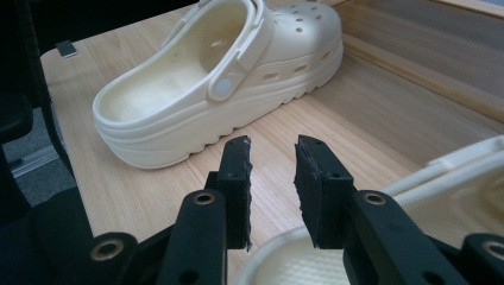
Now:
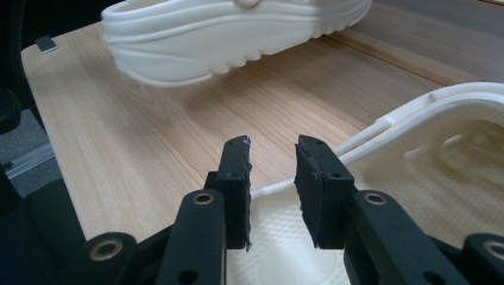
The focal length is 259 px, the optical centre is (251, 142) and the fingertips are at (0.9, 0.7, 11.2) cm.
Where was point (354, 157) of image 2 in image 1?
[405, 201]
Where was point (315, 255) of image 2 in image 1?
out of view
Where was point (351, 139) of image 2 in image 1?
[401, 181]
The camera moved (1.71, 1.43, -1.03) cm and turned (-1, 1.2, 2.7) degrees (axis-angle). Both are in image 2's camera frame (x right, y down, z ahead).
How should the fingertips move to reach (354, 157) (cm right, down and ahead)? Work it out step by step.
Same point in image 1: (405, 201)
Lens distortion: small
With the camera's turn undone = (405, 201) rotated by (1, -1.2, -2.7) degrees = (400, 189)
Parallax in x = 400 - 354 = 46 px
Pixels from centre = 400 - 251 = 149 px
Depth = (focal length * move right - pixels from centre * move ahead) / parallax = (259 * 1.71 - 149 * (-1.03)) / 46 = (442.89 - (-153.47)) / 46 = 596.36 / 46 = 13.0 cm
Right of the camera = (x - centre x) * depth / focal length = (354 - 251) * 13.0 / 259 = 5.2 cm
Down from the camera = (y - centre y) * depth / focal length = (157 - 142) * 13.0 / 259 = 0.8 cm
From the fingertips = (right, down, depth) - fingertips = (5.2, 0.8, 13.0) - (0.9, 0.7, 11.2) = (4.3, 0.1, 1.8) cm
Between the fingers? no
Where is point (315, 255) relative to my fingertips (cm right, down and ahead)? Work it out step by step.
Same point in image 1: out of view, so can't triangulate
Depth ≈ 15.3 cm
Right of the camera = (x - centre x) * depth / focal length = (315 - 251) * 15.3 / 259 = 3.8 cm
Down from the camera = (y - centre y) * depth / focal length = (255 - 142) * 15.3 / 259 = 6.7 cm
From the fingertips = (right, down, depth) - fingertips = (3.8, 6.7, 15.3) - (0.9, 0.7, 11.2) = (2.9, 6.0, 4.1) cm
Between the fingers? no
